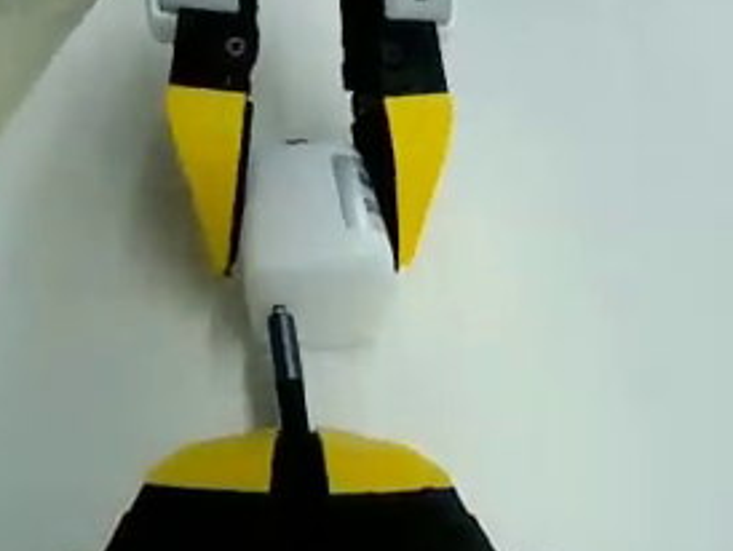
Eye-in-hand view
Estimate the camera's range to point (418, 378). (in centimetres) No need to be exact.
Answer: It's roughly 14 centimetres from the lens.
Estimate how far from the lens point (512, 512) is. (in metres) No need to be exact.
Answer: Close to 0.12 metres.
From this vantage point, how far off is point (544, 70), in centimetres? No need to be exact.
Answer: Point (544, 70) sits about 26 centimetres away.
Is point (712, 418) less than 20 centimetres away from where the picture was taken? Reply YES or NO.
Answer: YES
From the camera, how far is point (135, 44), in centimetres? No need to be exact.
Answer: Somewhere near 27 centimetres.
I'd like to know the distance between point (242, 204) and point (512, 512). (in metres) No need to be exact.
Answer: I get 0.10 metres.
